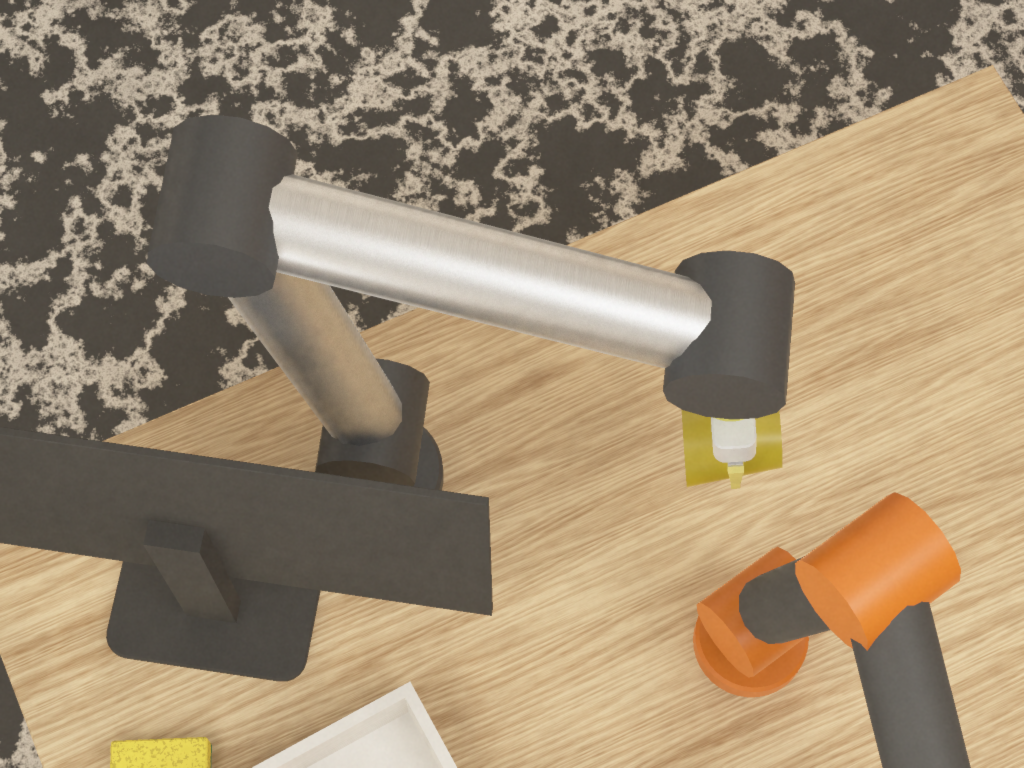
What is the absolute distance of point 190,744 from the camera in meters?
2.067

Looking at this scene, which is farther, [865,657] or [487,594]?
[487,594]

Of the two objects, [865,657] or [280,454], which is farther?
[280,454]

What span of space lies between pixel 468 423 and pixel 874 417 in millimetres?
460

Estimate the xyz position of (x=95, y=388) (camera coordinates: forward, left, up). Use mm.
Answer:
(2936, 620, -7)

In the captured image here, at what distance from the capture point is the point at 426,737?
2034 mm

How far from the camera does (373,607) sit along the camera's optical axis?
7.068 feet

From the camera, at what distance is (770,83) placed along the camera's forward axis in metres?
3.123

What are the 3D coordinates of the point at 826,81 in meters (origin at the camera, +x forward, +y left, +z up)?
(3.124, -0.498, 0.479)

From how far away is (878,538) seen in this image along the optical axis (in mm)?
1608

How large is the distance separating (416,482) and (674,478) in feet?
0.949

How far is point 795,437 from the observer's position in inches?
87.62

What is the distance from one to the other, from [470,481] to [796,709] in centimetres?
43.5

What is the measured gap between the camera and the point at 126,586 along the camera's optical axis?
2.153 m

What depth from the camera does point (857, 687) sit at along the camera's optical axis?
6.963 ft

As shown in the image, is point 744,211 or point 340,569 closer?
point 340,569

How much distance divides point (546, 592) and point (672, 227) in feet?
1.533
